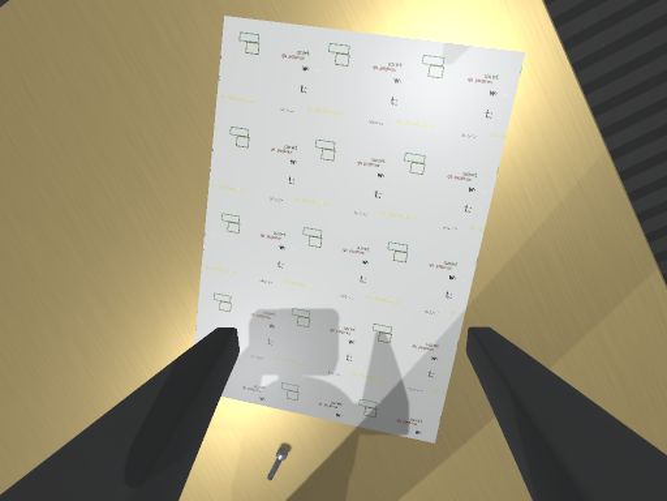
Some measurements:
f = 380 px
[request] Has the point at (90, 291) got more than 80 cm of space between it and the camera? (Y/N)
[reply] N
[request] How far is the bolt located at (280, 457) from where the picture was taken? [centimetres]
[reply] The depth is 31.4 cm.
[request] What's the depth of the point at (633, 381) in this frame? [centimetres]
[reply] The depth is 27.8 cm.
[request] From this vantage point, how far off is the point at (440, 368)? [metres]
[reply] Roughly 0.294 m.
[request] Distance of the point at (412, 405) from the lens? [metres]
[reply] The depth is 0.302 m.
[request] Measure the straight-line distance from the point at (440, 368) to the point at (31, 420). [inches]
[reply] Estimated: 14.8 in.
